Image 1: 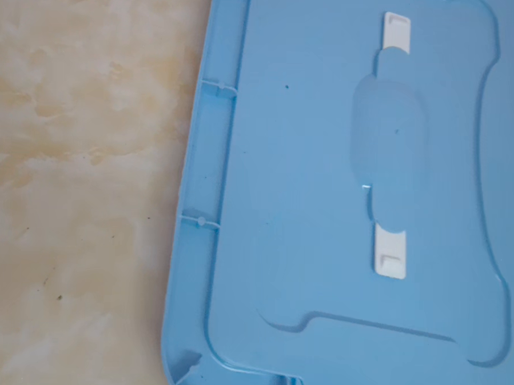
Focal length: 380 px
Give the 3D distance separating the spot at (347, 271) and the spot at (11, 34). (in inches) 8.7 inches
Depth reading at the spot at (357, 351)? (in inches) 8.1 inches
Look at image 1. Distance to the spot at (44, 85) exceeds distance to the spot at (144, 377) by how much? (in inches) 1.1 inches
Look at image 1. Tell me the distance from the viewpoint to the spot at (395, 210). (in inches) 9.4 inches
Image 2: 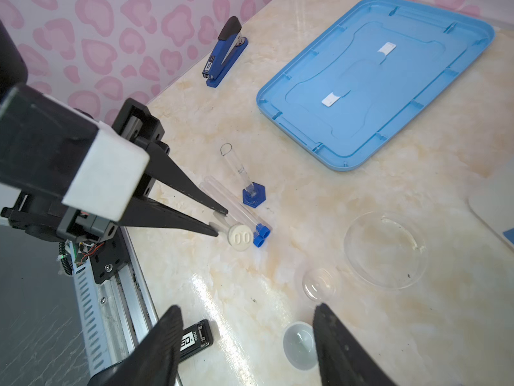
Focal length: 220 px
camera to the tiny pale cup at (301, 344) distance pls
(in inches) 10.4 inches
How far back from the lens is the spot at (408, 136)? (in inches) 13.4 inches
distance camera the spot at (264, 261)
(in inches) 12.7 inches
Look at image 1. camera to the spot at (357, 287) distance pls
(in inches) 8.5 inches
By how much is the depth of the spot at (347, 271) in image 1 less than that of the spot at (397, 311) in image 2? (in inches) 1.7 inches
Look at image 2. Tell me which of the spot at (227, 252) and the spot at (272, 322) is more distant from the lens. The spot at (227, 252)
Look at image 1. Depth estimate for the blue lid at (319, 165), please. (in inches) 9.2 inches
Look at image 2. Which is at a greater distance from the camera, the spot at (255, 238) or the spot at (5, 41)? The spot at (255, 238)
